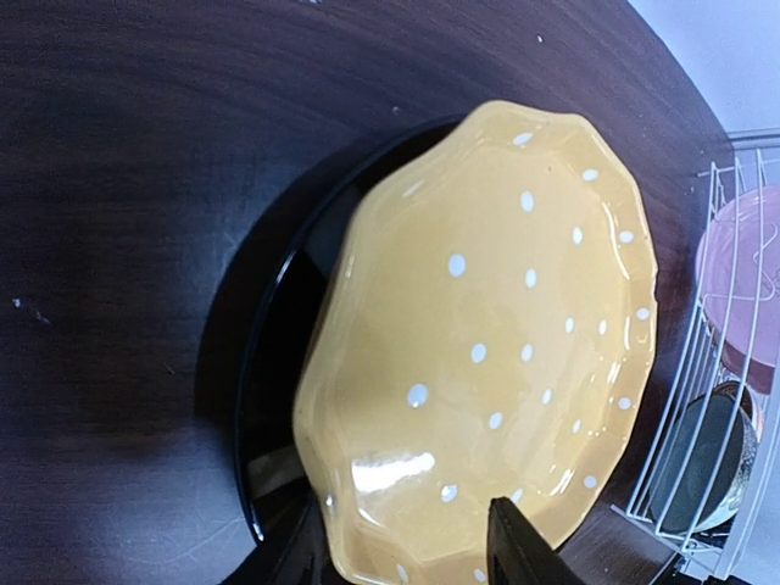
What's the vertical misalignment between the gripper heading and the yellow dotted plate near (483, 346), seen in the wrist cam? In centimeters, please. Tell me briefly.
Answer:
Moving 1.6 centimeters up aligns it.
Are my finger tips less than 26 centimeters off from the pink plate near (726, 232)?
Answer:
no
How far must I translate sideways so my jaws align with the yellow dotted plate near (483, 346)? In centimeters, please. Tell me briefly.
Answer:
Something like 2.7 centimeters right.
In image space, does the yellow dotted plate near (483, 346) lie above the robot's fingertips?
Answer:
Yes.
